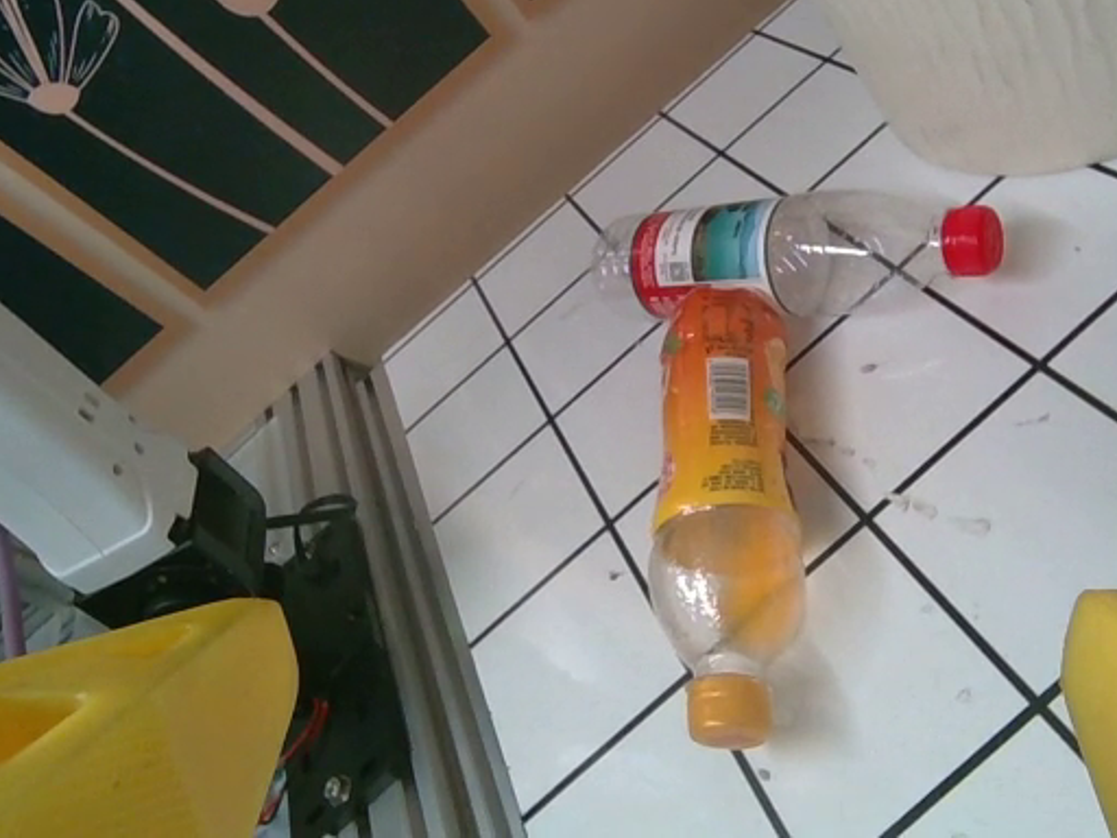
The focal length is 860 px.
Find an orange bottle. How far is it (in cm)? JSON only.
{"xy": [725, 559], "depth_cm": 33.4}
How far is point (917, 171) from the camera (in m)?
0.484
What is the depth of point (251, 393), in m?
0.737
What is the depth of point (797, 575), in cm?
34.7
